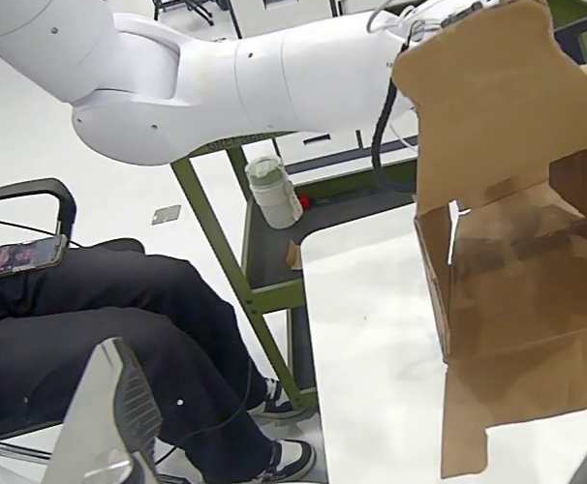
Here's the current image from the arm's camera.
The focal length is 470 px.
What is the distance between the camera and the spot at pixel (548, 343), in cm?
The range from the camera to the spot at pixel (548, 343) is 16.7 centimeters.

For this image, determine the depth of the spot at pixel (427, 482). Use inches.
The spot at pixel (427, 482) sits 14.8 inches from the camera.

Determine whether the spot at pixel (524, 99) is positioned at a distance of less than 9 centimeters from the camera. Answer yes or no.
No

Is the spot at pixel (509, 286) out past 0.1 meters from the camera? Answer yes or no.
Yes

